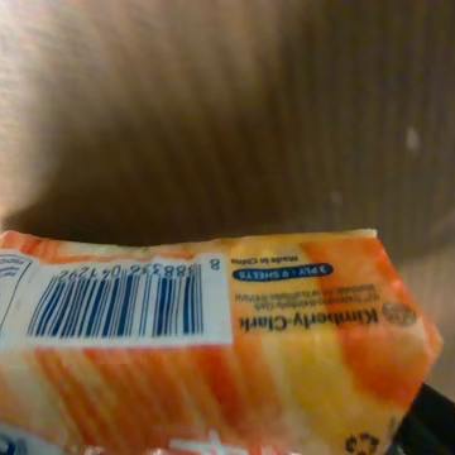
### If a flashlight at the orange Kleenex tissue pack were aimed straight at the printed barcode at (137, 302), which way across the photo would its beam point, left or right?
left

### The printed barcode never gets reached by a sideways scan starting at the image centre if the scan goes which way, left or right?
right

